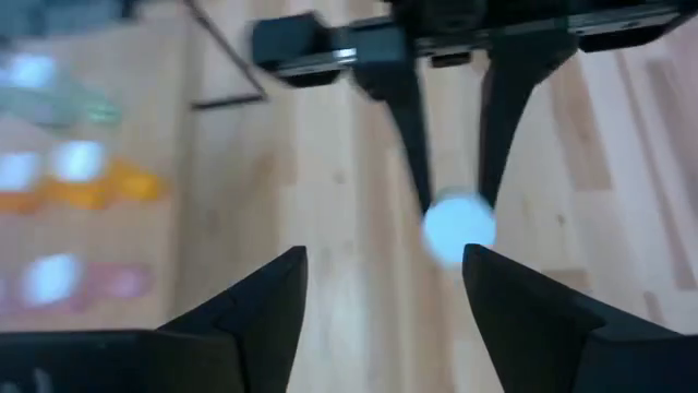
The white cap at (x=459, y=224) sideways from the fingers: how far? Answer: Right: 0.042 m
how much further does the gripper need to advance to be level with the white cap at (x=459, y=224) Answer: 0.061 m
